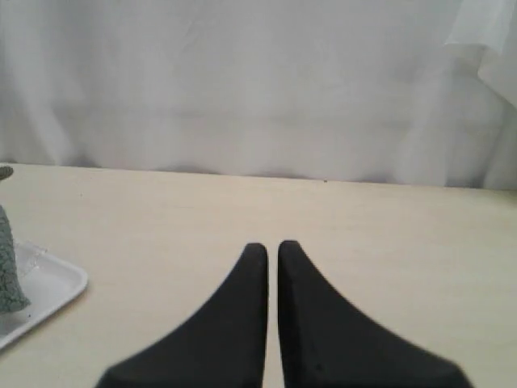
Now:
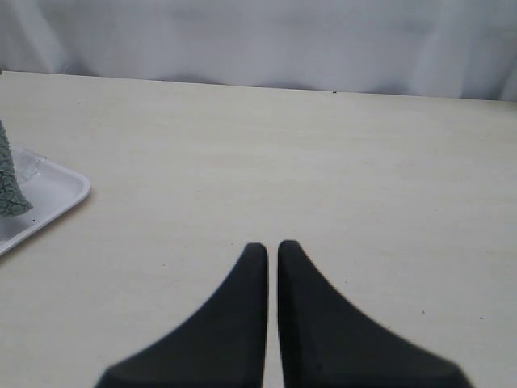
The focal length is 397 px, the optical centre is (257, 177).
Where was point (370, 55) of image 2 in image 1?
[357, 147]
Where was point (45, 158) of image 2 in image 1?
[45, 251]
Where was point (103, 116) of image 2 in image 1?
[104, 207]
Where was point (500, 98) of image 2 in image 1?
[482, 186]
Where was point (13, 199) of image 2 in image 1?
[12, 296]
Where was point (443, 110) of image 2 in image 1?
[430, 198]
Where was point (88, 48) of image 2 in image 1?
[93, 142]
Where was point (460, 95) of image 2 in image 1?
[445, 184]
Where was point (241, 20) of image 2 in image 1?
[237, 117]
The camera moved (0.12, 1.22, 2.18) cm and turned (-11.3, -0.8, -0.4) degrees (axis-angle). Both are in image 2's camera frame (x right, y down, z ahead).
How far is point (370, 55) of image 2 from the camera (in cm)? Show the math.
In image 1: (357, 147)
Lens distortion: small
Without the rotation = (357, 147) rotated by (11.3, 0.8, 0.4) degrees = (367, 66)
Parallax in y = 66 - 55 = 11 px
Pixels from centre = 66 - 177 = -111 px
Depth = (focal length * move down - pixels from centre * move ahead) / parallax = (397 * 1.22 - (-111) * 2.18) / 11 = (484.34 - (-241.98)) / 11 = 726.32 / 11 = 66.0 cm
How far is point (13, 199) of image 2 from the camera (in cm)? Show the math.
In image 1: (12, 296)
Lens distortion: small
Without the rotation = (12, 296) rotated by (11.3, 0.8, 0.4) degrees = (28, 212)
Parallax in x = 28 - 13 = 15 px
Pixels from centre = 28 - 257 = -229 px
Depth = (focal length * move right - pixels from centre * move ahead) / parallax = (397 * 0.12 - (-229) * 2.18) / 15 = (47.64 - (-499.22)) / 15 = 546.86 / 15 = 36.5 cm
